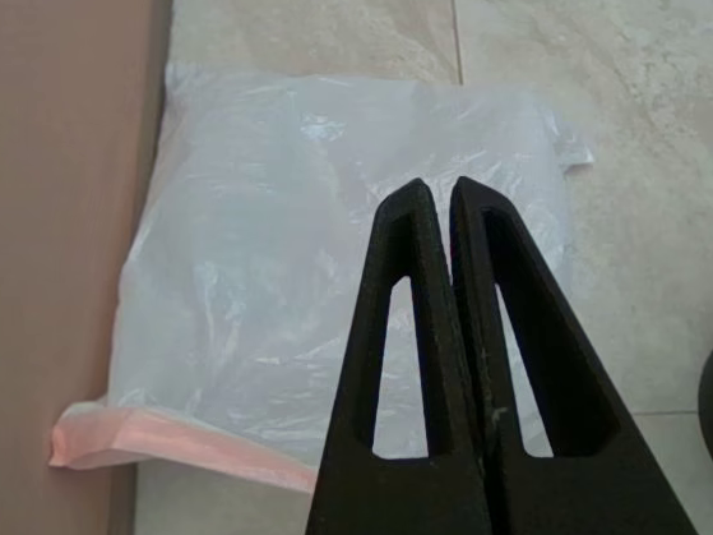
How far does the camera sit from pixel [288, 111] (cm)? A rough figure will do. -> 73 centimetres
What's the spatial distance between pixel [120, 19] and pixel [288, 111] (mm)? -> 160 millimetres
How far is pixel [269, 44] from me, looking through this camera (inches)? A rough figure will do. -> 35 inches
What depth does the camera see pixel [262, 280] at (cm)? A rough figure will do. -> 61 centimetres
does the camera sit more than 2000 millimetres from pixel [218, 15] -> no
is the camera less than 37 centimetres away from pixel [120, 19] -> no
